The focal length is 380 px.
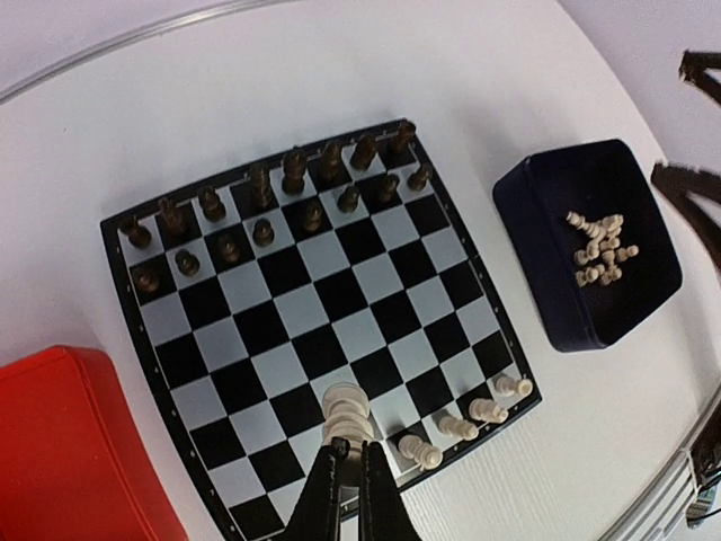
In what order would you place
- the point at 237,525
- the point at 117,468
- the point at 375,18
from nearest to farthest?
the point at 117,468
the point at 237,525
the point at 375,18

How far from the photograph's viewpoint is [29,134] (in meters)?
0.277

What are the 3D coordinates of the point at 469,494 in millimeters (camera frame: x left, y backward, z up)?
(-102, -275, -196)

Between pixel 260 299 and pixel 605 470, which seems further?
pixel 605 470

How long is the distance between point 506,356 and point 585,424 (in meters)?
0.135

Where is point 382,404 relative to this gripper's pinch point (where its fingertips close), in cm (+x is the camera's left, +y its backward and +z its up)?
(-2.4, -17.5, -5.0)

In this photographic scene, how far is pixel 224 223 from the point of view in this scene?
279 mm

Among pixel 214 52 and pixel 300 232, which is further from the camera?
pixel 214 52

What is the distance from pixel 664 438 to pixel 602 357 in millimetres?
171

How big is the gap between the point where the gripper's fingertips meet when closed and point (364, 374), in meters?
0.180

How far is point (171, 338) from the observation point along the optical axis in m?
0.251

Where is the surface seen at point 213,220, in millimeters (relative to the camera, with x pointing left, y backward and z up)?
(102, -275, 33)

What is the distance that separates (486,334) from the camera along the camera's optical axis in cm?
29.7

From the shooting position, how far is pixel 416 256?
0.990 feet

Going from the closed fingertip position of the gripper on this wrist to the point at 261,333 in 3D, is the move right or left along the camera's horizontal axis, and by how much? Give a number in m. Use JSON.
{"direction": "left", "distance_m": 0.062}

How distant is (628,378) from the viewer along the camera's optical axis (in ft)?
1.099

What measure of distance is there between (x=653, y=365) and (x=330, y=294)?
39.5 cm

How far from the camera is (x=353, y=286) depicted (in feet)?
0.938

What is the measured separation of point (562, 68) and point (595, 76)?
7.6 cm

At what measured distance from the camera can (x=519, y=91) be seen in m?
0.401

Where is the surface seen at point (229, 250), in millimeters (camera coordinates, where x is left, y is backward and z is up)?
(83, -256, 9)

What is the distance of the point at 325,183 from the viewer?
0.302m

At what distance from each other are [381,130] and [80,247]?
11.04 inches

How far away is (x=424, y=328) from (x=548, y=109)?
326 mm

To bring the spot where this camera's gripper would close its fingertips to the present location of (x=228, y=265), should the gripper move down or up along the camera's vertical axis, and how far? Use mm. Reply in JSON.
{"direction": "up", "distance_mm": 52}

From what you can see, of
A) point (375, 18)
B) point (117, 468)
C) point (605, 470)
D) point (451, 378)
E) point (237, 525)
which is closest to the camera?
point (117, 468)

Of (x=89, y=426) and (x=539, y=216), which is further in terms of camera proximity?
(x=539, y=216)
